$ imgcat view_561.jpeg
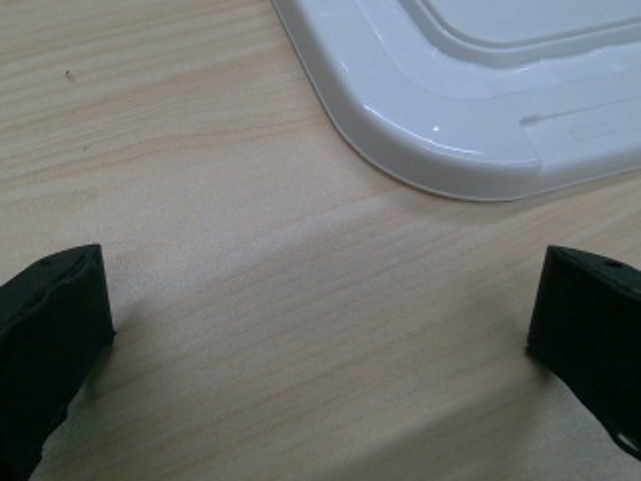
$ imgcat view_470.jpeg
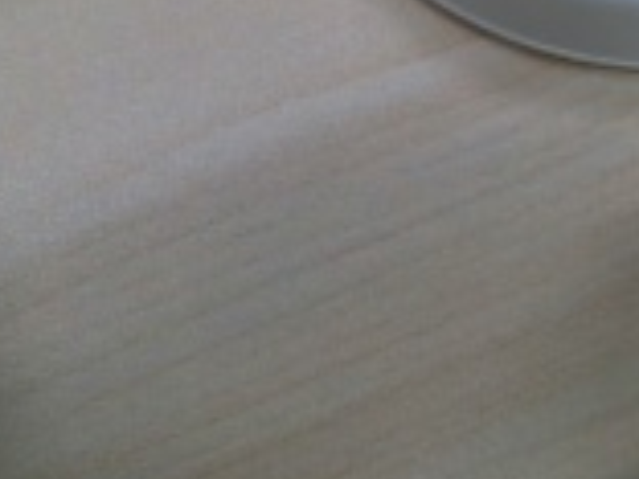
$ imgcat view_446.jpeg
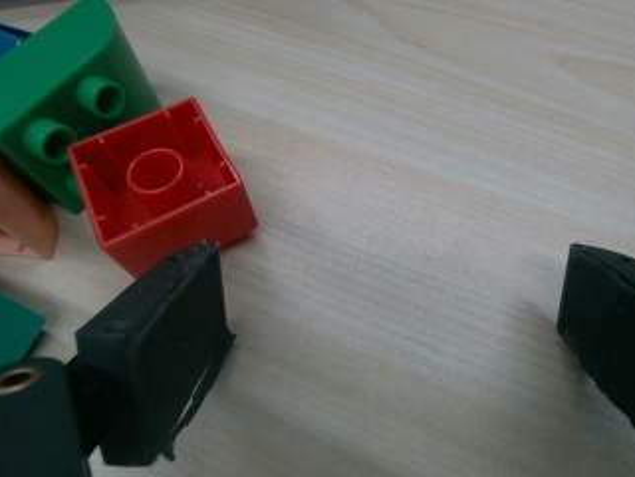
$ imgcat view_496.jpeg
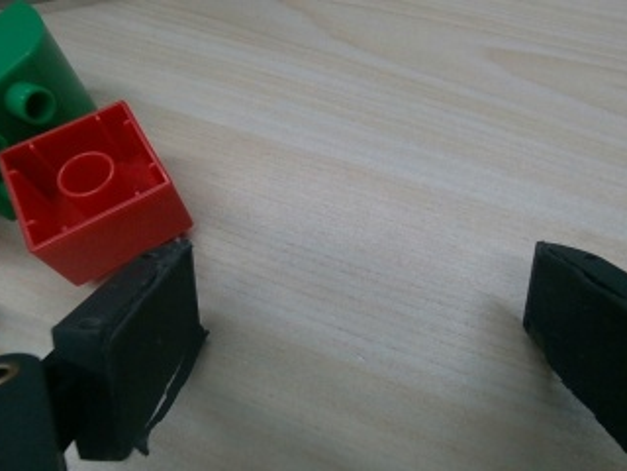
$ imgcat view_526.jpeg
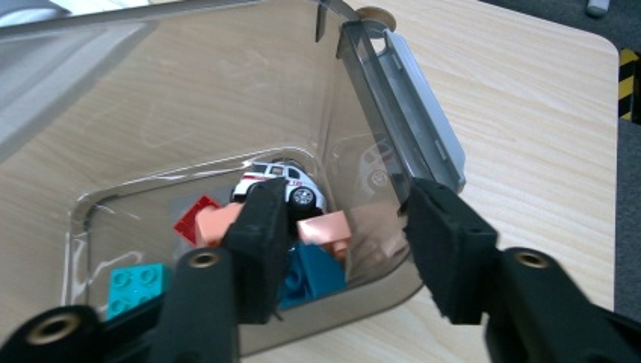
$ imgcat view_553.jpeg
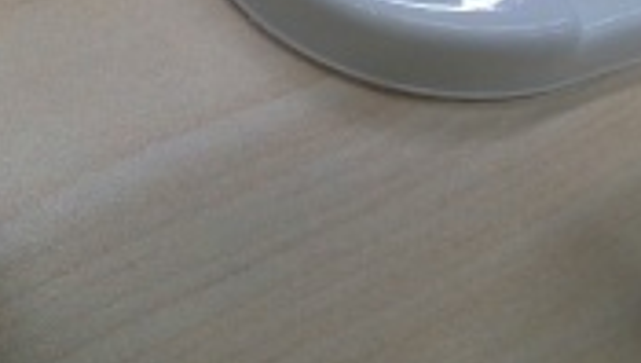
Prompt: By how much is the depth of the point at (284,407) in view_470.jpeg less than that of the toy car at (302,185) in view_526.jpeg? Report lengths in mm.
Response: 122 mm

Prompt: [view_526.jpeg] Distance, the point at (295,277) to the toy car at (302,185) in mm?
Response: 59 mm

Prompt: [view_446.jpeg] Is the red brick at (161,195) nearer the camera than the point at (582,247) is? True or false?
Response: False

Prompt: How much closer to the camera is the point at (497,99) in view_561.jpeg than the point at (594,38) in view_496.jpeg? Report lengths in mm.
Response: 36 mm

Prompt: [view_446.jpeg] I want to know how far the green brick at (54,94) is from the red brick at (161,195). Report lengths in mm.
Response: 35 mm

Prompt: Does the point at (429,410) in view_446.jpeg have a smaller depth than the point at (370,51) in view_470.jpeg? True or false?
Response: True

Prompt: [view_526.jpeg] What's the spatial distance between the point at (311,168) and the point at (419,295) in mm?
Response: 126 mm

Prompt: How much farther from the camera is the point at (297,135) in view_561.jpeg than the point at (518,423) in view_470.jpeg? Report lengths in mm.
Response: 24 mm

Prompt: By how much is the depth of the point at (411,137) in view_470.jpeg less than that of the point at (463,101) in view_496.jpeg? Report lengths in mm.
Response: 30 mm

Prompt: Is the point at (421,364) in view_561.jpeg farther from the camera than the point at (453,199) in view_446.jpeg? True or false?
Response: False

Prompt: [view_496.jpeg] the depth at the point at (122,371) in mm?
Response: 62 mm

